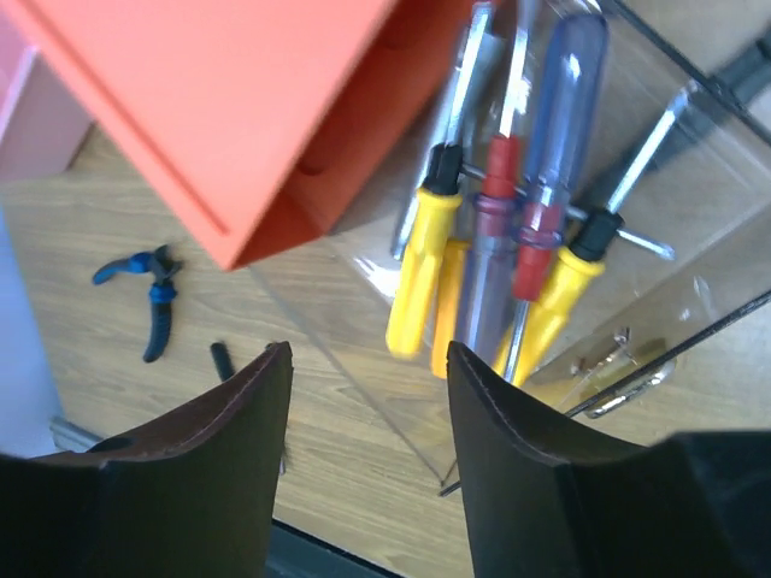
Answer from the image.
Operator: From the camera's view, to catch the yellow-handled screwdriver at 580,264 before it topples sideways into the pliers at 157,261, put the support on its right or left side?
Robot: left
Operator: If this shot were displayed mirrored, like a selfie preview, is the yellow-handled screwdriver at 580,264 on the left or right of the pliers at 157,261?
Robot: left
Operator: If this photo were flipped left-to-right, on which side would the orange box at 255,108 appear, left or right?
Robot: right
